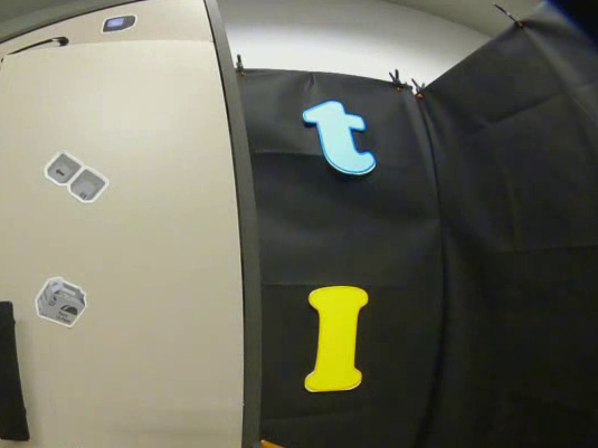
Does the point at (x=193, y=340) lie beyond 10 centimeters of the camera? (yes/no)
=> yes
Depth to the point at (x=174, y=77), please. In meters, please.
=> 0.336 meters from the camera.
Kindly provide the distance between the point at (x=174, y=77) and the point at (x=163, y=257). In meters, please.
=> approx 0.218 meters
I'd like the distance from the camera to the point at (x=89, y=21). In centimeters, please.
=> It's roughly 39.0 centimeters from the lens.
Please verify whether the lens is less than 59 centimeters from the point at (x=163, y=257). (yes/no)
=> yes
